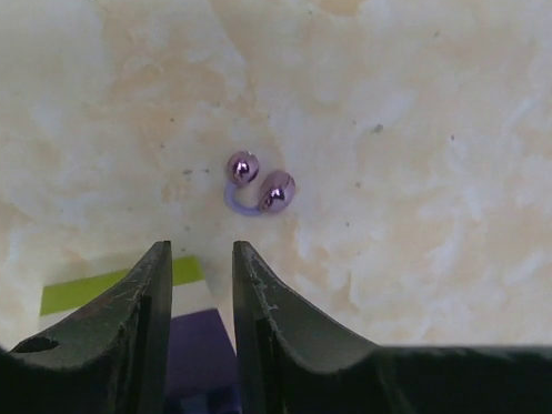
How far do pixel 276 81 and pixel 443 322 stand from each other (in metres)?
0.17

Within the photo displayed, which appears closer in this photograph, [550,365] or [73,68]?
[550,365]

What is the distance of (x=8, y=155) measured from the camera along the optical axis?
161 millimetres

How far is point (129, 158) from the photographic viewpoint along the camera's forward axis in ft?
0.58

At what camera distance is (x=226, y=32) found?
17.2 cm

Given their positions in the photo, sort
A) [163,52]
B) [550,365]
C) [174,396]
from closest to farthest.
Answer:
[550,365] < [174,396] < [163,52]

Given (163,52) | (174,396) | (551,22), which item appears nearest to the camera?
(174,396)

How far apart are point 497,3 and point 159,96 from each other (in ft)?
0.47

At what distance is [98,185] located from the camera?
0.581 feet

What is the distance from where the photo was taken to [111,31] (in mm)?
157

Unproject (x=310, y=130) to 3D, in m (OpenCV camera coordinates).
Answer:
(0.013, -0.032, 0.200)

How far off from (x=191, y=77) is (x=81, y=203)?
0.210 feet

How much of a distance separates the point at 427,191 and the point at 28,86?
17.8 cm

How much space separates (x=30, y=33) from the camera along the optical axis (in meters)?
0.15

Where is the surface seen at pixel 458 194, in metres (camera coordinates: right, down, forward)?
(0.086, -0.006, 0.243)

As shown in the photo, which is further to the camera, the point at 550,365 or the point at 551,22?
the point at 551,22

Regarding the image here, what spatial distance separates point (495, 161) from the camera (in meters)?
0.24

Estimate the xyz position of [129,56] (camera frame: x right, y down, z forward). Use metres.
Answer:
(-0.052, -0.053, 0.162)

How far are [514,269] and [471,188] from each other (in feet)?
0.22

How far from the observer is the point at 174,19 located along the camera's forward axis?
16.3 cm

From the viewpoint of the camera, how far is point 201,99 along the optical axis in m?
0.18

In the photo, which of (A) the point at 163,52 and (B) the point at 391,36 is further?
(B) the point at 391,36

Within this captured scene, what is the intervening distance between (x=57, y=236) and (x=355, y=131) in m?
0.13
